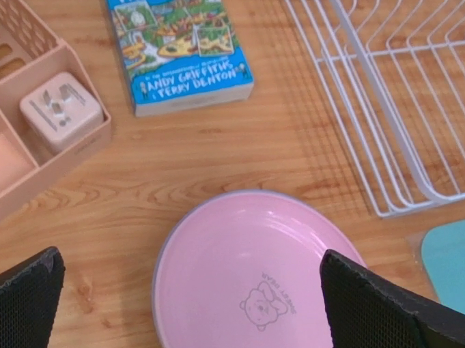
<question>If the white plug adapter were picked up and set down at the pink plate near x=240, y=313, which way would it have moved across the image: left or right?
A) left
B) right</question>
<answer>B</answer>
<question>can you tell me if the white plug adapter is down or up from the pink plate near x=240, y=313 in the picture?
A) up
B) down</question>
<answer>A</answer>
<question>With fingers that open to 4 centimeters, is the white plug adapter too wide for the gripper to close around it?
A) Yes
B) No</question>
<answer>A</answer>
